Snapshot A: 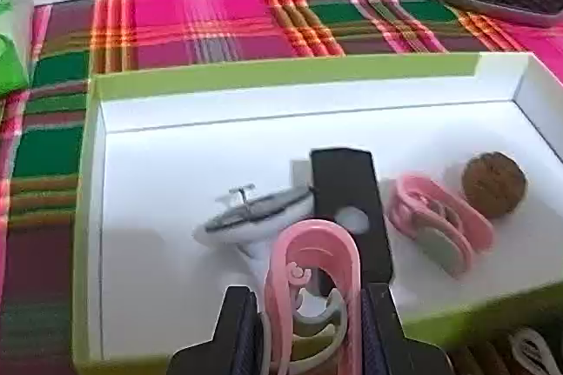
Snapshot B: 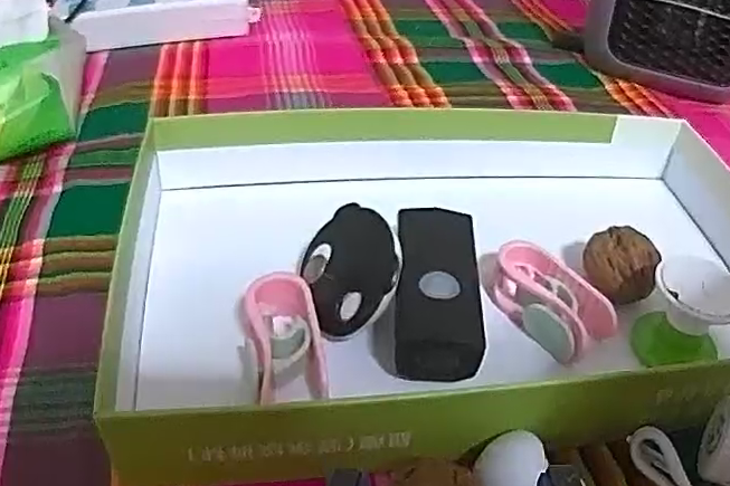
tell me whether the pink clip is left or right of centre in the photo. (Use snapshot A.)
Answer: right
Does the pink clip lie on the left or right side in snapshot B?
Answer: right
